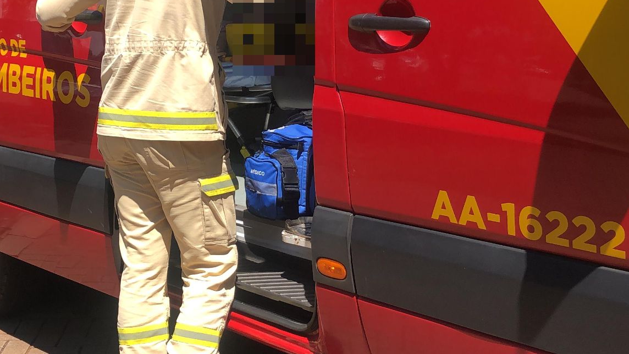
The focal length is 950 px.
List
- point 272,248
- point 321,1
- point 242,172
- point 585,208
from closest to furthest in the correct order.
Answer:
point 585,208 < point 321,1 < point 272,248 < point 242,172

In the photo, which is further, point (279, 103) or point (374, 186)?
point (279, 103)

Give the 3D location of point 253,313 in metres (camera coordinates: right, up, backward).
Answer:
(-0.19, -0.43, -3.05)

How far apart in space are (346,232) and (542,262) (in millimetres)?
554

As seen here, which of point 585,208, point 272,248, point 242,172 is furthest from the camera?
point 242,172

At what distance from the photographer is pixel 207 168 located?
9.50 feet

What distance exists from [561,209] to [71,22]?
66.6 inches

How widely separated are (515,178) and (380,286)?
0.51 metres

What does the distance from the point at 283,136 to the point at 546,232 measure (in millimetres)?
1584

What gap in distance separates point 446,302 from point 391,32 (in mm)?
679

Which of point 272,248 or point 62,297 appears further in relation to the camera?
point 62,297

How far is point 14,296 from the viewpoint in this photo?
13.8 ft

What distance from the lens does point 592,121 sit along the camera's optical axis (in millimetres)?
2075

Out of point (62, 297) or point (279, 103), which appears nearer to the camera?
point (279, 103)

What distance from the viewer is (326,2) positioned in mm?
2493

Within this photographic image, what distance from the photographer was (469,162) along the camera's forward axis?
2.27m

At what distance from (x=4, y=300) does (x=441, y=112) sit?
8.68 ft

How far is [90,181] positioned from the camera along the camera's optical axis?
3.30m

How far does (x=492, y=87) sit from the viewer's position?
2204 millimetres

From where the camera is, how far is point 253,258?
3418mm

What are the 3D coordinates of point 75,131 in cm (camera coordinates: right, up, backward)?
(-84, 16, -331)

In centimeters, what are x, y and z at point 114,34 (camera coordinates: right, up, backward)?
(-61, 43, -285)

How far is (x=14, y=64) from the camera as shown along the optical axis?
3.52 metres
